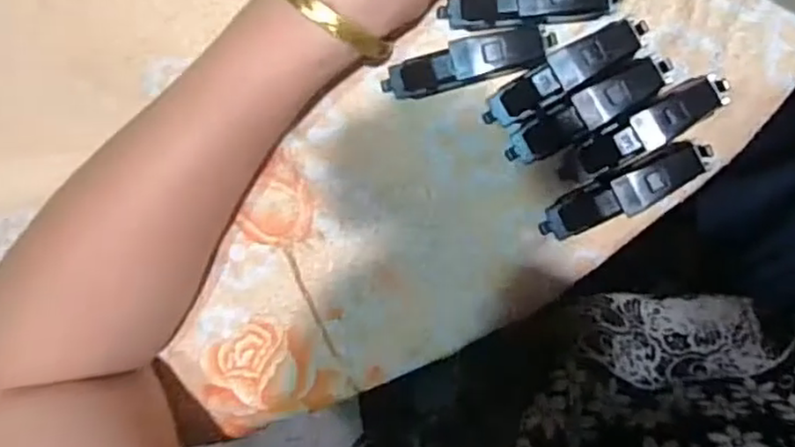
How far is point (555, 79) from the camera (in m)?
0.29
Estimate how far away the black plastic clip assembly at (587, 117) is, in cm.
29.7
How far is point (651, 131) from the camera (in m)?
0.29
